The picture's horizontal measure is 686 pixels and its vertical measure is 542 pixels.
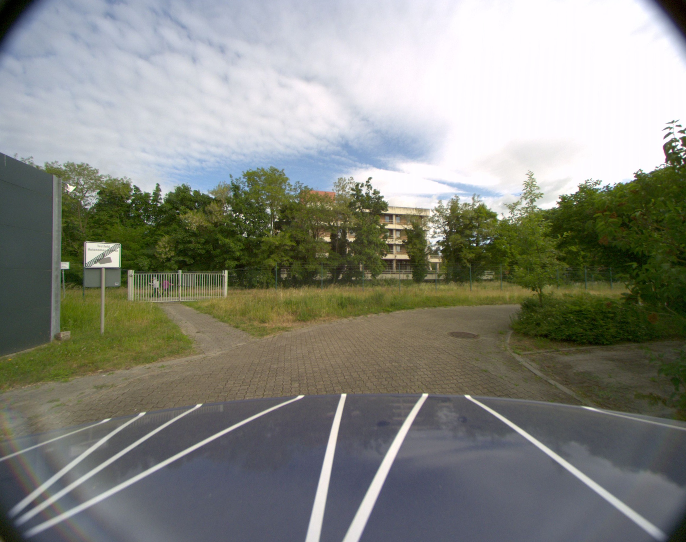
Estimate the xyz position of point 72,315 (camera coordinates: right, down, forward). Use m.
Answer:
(-7.96, 1.23, 7.05)

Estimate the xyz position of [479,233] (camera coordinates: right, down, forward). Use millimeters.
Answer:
(16826, -5054, 30004)

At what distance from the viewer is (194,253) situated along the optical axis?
24.3 meters

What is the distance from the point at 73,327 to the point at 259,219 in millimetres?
19643

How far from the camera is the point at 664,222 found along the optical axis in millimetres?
2583

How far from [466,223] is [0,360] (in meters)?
35.3

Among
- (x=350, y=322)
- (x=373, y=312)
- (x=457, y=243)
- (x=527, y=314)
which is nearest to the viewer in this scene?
(x=527, y=314)

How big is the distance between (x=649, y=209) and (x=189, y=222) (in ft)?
98.4

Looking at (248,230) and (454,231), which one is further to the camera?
(454,231)

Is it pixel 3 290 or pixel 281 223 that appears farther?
pixel 281 223

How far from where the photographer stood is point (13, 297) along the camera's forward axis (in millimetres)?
4629

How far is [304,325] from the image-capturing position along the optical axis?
25.9 feet

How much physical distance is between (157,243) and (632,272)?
32.5 metres

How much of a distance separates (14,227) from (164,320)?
4870 millimetres

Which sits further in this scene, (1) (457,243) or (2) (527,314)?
(1) (457,243)

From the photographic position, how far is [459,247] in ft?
98.8

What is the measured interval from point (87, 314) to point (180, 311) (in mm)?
4991

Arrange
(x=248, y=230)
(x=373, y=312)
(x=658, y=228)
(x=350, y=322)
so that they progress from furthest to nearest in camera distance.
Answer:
(x=248, y=230) > (x=373, y=312) > (x=350, y=322) > (x=658, y=228)

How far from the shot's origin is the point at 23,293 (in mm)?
4785

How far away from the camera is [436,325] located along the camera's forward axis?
8.34m

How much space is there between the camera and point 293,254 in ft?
83.2

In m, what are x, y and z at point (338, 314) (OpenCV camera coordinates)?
(-0.22, 1.57, 9.41)

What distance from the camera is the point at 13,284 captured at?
15.2ft
